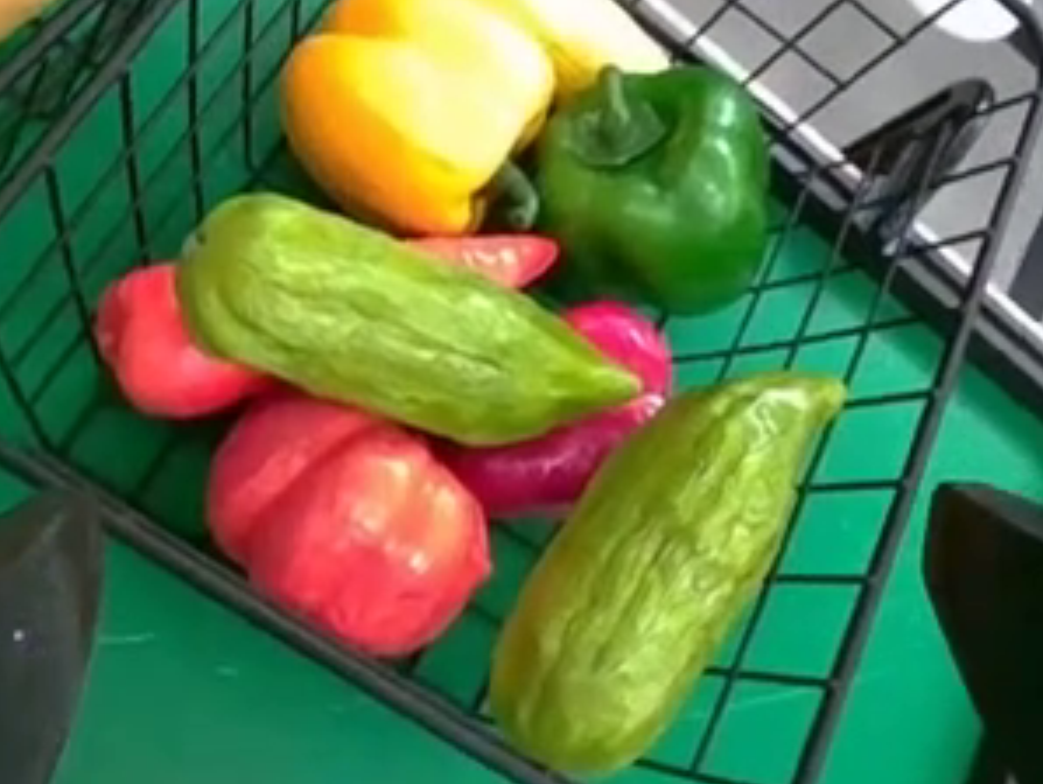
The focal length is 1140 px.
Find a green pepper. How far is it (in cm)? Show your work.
Pixel: (656, 187)
Edge pixels: (654, 71), (654, 309)
Size in pixels = 309 - 71 = 238 px
True size ≈ 7.7 cm
Depth = focal length * true size / size in pixels = 1140 * 7.7 / 238 = 36.9 cm
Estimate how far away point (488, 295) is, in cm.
28.8
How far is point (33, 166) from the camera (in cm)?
23.6
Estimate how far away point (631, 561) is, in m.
0.286
